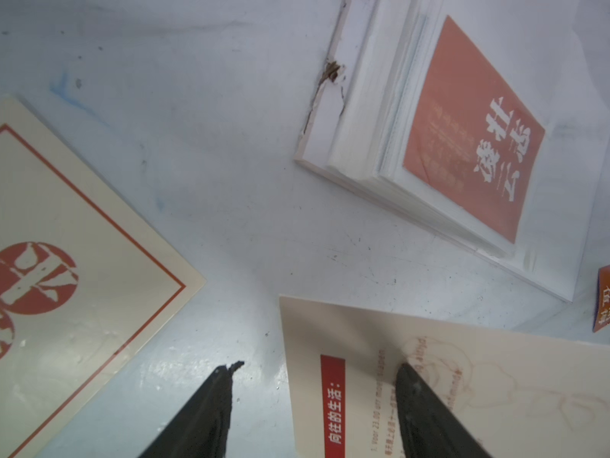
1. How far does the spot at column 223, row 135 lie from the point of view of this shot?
12.9 cm.
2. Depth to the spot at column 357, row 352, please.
9.1 cm.
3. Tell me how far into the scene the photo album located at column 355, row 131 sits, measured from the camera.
15.2 cm.
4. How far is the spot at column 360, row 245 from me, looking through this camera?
17.4 cm.
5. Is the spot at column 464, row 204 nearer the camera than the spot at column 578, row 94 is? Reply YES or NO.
YES.
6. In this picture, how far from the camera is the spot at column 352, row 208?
16.8 cm.
